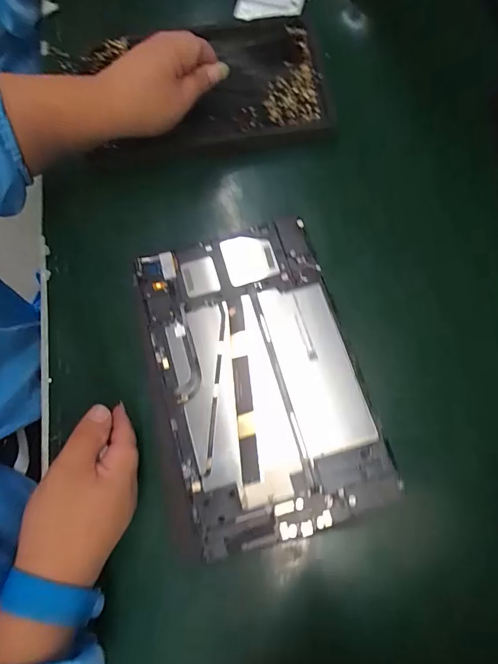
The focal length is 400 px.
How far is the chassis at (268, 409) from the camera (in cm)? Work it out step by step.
Edge pixels: (220, 239), (297, 539)
True span ≈ 24.2 cm
Apparent span = √((297 - 220)² + (539 - 239)²) = 310 px
Depth = focal length × true span / apparent span = 400 × 24.2 / 310 = 31.2 cm
